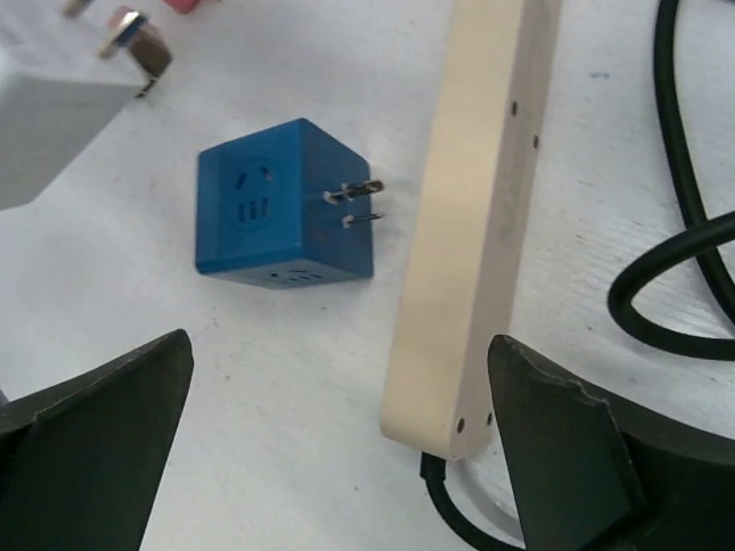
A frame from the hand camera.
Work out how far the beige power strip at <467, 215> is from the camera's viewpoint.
roughly 0.183m
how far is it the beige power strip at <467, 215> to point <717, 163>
roughly 0.093m
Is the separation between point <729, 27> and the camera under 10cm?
no
